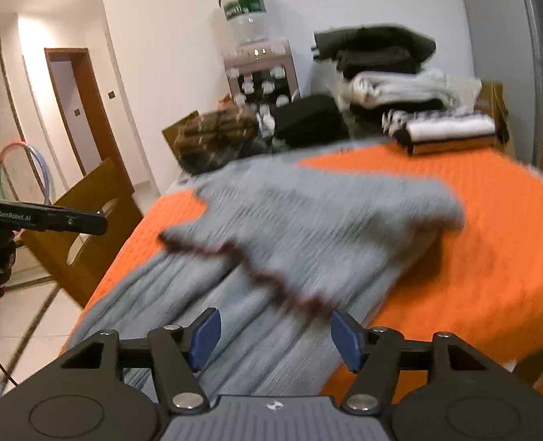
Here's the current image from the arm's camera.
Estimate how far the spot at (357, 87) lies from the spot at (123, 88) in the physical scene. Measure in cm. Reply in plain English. Just about 118.3 cm.
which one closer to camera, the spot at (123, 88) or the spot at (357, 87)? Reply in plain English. Looks like the spot at (357, 87).
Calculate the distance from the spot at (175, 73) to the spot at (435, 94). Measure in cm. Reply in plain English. It's about 112.8 cm.
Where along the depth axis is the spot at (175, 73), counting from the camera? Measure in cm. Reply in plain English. About 124.2 cm.
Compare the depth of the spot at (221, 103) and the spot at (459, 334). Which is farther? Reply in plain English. the spot at (221, 103)
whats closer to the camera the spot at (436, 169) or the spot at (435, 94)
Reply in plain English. The spot at (436, 169) is in front.
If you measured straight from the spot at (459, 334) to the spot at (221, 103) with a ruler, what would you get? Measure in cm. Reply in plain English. The distance is about 123.8 cm.
